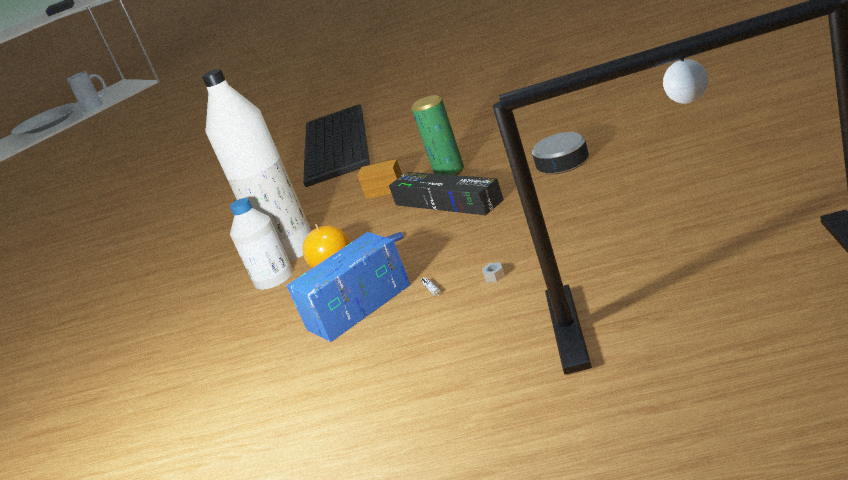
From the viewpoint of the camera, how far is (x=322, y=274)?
115.8 centimetres

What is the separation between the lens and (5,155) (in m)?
2.701

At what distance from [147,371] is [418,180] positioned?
506mm

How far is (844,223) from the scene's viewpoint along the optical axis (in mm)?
998

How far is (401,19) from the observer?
2.637 m

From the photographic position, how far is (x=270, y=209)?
136.5cm

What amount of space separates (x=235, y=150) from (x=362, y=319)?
13.49 inches

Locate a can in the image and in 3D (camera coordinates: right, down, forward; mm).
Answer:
[437,135], at (22, -172, 1454)

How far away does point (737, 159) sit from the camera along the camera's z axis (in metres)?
1.232

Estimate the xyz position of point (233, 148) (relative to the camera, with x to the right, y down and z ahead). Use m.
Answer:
(-0.283, -0.136, 1.317)

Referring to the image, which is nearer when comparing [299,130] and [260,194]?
[260,194]

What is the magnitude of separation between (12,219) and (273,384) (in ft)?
4.238

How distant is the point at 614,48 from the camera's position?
1.803 m

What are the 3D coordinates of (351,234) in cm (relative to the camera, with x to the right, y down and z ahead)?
(-11.6, -0.9, 142.1)

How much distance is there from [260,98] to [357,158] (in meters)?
0.785

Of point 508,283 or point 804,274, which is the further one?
point 508,283

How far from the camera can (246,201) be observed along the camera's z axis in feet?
4.298

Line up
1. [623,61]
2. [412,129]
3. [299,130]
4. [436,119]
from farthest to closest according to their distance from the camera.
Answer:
[299,130] → [412,129] → [436,119] → [623,61]
